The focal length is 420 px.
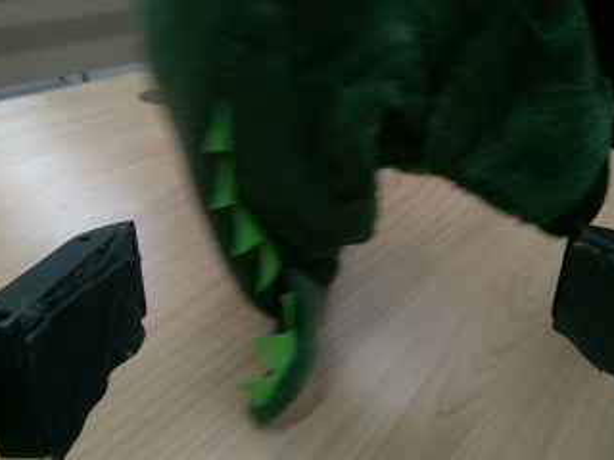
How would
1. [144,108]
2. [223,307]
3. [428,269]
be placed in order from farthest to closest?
[144,108] → [428,269] → [223,307]

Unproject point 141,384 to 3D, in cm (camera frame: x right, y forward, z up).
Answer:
(-7.2, 17.9, -6.7)

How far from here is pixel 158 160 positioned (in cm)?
33.3

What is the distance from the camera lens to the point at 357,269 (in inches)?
9.71

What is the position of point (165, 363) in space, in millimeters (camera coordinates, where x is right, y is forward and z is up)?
(-64, 188, -61)

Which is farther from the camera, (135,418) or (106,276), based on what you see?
(135,418)

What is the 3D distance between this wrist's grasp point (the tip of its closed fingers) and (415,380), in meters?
0.110

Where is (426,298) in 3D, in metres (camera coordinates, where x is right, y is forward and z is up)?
(0.067, 0.232, -0.038)

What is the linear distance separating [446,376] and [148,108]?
367 millimetres

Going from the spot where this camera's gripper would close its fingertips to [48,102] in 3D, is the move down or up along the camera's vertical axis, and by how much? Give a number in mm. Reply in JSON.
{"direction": "up", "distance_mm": 129}

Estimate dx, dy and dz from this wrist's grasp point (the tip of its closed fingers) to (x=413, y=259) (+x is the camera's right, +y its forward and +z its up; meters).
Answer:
(0.056, 0.145, -0.016)

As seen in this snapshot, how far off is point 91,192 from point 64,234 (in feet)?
0.160

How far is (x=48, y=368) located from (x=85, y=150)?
326 mm

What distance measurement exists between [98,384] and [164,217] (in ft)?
0.698

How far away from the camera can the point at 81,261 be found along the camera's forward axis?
0.223 ft

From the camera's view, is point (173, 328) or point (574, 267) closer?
point (574, 267)

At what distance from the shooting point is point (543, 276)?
0.825 feet

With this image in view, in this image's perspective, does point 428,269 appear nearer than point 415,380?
No

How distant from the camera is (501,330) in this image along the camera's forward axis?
216mm

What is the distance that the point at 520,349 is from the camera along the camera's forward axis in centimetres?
20.7

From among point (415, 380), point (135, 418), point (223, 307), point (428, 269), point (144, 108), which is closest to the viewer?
point (135, 418)

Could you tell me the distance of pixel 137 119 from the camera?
39.1 centimetres

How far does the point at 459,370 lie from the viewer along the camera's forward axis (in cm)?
19.5

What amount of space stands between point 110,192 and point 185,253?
9.1 cm

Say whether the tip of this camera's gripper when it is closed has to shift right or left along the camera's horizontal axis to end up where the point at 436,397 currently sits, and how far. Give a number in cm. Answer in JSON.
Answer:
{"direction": "right", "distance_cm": 4.8}

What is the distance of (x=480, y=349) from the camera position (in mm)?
206

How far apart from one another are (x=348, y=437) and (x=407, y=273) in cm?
10.8
